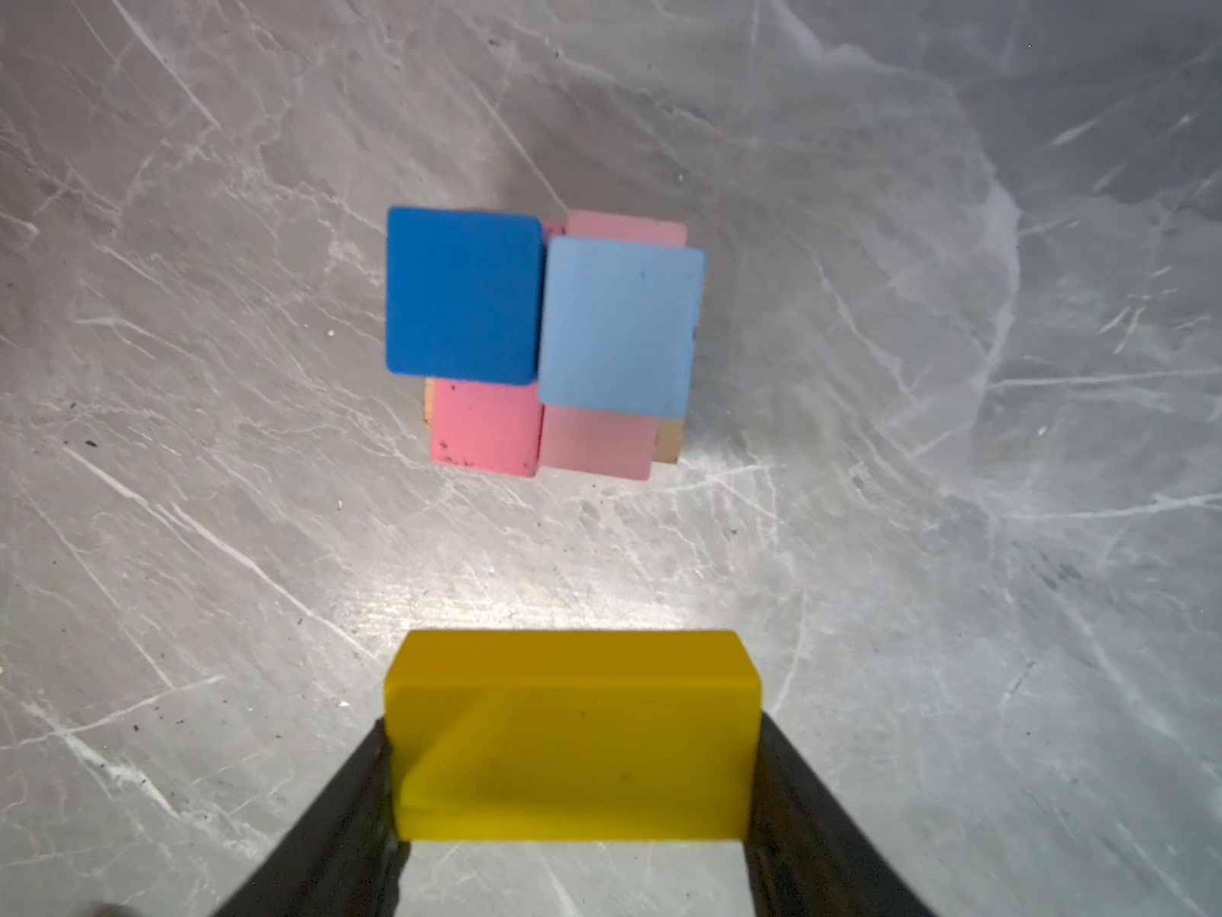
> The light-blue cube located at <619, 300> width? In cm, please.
Around 2.9 centimetres.
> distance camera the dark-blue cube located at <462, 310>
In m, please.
Around 0.099 metres.
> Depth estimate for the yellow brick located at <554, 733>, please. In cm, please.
Around 8.3 centimetres.
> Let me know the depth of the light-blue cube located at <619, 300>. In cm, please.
Around 9.7 centimetres.
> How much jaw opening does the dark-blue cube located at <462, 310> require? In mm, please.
Around 30 millimetres.
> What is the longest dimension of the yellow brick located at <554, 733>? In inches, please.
Around 2.3 inches.
